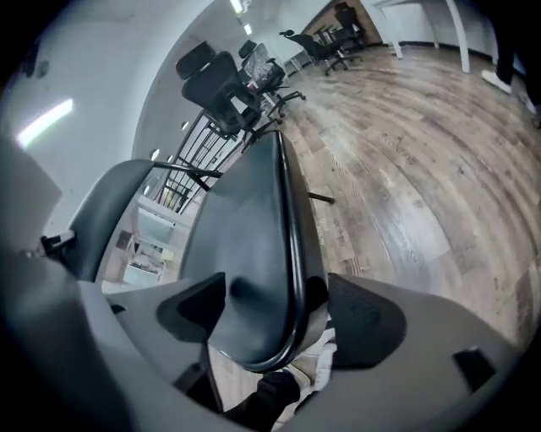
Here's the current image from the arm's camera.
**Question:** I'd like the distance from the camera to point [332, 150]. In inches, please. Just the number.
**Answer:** 26.2

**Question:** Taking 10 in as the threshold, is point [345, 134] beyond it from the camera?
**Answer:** Yes

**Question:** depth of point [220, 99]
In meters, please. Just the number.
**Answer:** 0.830

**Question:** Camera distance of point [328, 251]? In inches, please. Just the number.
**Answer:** 17.7

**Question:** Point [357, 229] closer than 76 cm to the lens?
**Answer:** Yes

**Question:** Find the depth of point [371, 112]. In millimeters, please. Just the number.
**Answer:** 569

